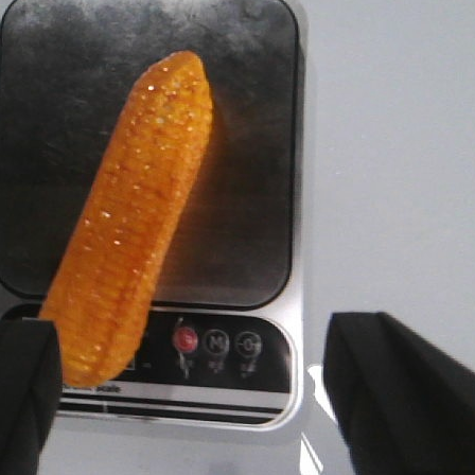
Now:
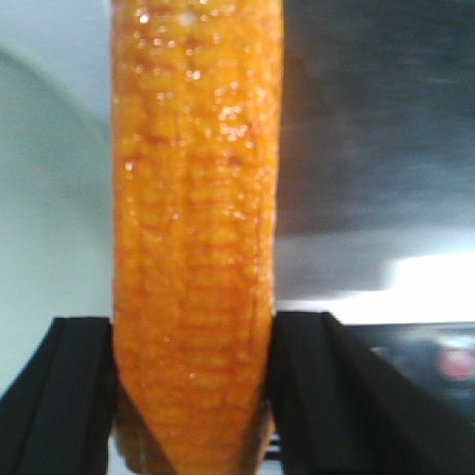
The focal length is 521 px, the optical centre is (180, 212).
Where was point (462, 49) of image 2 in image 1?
hidden
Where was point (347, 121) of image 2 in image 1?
hidden
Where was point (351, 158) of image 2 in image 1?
hidden
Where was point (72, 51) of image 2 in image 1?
out of view
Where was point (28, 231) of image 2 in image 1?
out of view
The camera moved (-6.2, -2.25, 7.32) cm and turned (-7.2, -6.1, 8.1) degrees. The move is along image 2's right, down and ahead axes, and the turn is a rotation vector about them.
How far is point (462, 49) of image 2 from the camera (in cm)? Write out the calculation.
Same point in image 1: hidden, so can't triangulate
Estimated depth ≈ 15.1 cm
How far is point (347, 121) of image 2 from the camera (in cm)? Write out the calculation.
Same point in image 1: hidden, so can't triangulate
Estimated depth ≈ 16.0 cm
